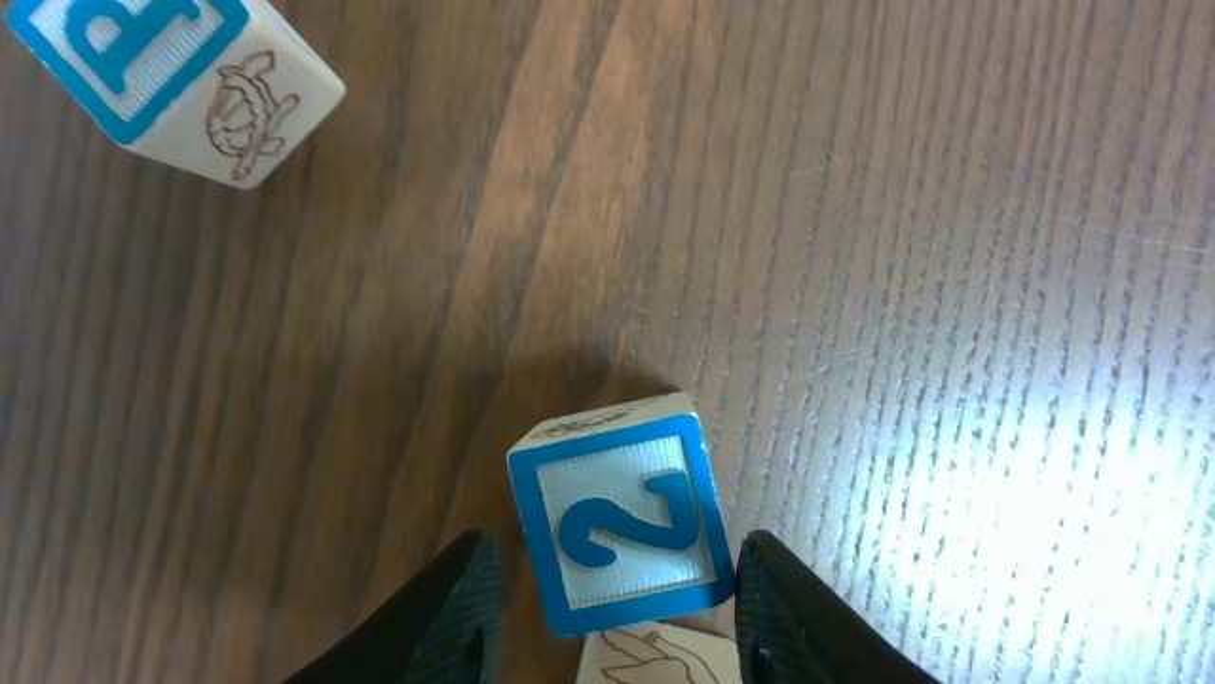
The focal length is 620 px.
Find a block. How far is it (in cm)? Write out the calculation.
Position in the image: (610, 466)
Edge pixels: (527, 536), (716, 495)
Size in the image = √((716 - 527)² + (536 - 495)²) = 193 px
Actual size ≈ 2.9 cm
Depth = focal length · actual size / size in the image = 620 · 2.9 / 193 = 9.3 cm
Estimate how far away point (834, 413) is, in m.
0.12
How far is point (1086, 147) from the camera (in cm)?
11.6
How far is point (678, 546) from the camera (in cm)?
9.1
